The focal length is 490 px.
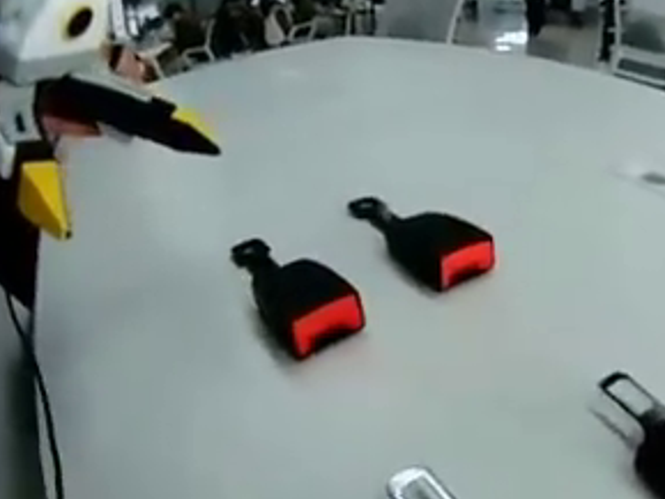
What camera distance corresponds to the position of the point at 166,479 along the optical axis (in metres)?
0.220

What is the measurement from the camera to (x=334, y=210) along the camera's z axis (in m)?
0.449

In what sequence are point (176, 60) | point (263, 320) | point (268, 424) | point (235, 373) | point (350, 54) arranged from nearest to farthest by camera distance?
point (268, 424), point (235, 373), point (263, 320), point (350, 54), point (176, 60)

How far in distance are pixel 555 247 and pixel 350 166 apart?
0.257 m

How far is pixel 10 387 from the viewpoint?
12.09 inches

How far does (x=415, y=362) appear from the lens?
0.876 ft

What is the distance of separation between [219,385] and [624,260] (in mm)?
307

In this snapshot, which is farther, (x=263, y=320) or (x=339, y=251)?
(x=339, y=251)

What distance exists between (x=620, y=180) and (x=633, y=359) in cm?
29.4

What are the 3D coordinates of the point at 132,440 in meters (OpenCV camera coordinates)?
(-0.119, 0.101, 0.246)

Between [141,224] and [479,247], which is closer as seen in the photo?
[479,247]

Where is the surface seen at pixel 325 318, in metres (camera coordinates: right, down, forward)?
(-0.004, 0.039, 0.272)

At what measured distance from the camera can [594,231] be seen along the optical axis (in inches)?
14.61

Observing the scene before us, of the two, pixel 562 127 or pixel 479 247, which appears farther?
pixel 562 127

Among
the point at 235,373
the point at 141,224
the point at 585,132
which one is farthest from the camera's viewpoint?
the point at 585,132

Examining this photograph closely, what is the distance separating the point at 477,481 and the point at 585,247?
23.5cm

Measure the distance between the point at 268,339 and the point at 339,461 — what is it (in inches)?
4.18

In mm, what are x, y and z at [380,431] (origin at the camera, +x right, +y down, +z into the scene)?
(23, 90, 229)

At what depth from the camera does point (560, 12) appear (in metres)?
5.075

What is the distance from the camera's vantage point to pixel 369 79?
0.993m

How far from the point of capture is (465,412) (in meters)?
0.230

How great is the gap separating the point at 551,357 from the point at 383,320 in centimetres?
10.7

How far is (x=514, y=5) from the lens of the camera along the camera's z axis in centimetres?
533.5
